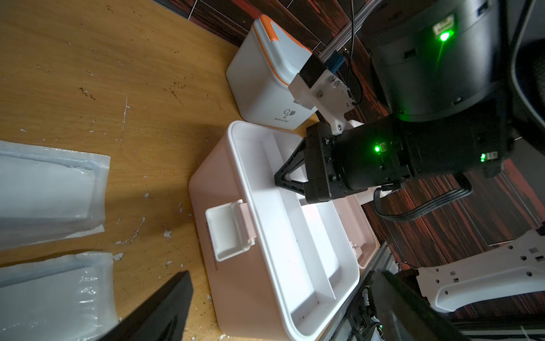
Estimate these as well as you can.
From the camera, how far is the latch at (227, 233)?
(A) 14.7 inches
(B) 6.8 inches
B
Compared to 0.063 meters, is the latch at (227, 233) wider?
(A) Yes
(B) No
B
